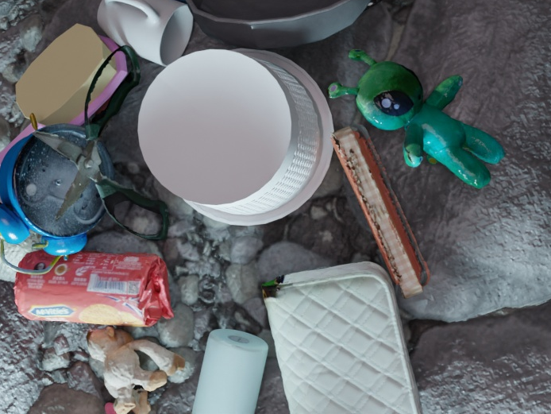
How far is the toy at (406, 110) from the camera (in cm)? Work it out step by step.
Endpoints: (327, 92), (504, 150)
Physical size ≈ 19.3 cm
Size in the image = sqrt((504 - 327)^2 + (150 - 92)^2) = 186 px
Focal length ≈ 730 px
Distance = focal length * physical size / size in the image = 730 * 19.3 / 186 = 75.7 cm
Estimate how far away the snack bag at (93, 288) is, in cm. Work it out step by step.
Endpoints: (13, 287), (169, 292)
Physical size ≈ 17.1 cm
Size in the image = sqrt((169 - 13)^2 + (292 - 287)^2) = 156 px
Distance = focal length * physical size / size in the image = 730 * 17.1 / 156 = 80.0 cm
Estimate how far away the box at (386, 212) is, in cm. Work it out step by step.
Endpoints: (344, 127), (419, 294)
Physical size ≈ 18.9 cm
Size in the image = sqrt((419 - 344)^2 + (294 - 127)^2) = 183 px
Distance = focal length * physical size / size in the image = 730 * 18.9 / 183 = 75.4 cm
